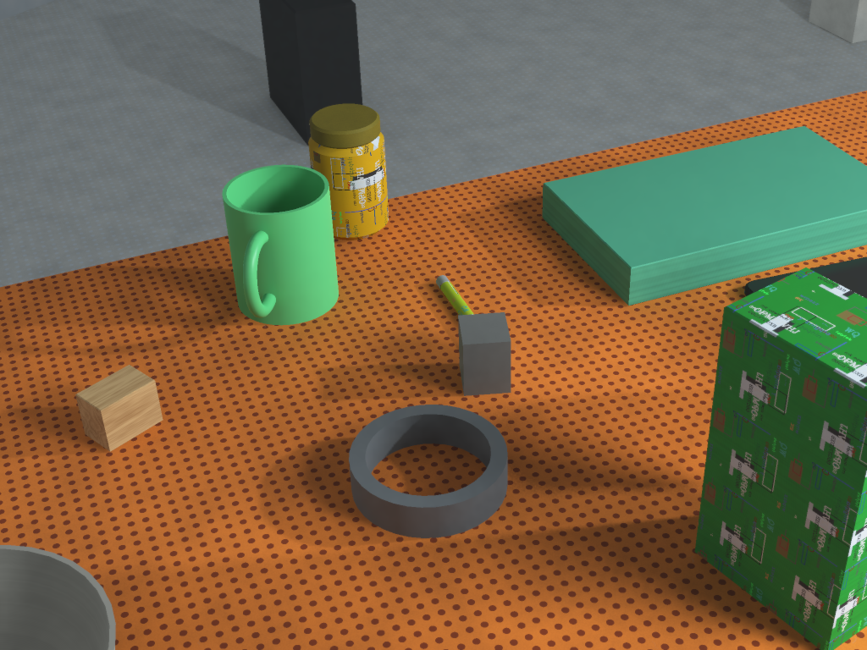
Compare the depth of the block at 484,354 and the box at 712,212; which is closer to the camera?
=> the block
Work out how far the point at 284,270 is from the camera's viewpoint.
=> 88.1 cm
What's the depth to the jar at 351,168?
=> 96.3 cm
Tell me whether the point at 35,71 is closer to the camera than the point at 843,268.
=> no
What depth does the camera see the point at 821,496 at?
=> 59.7 cm
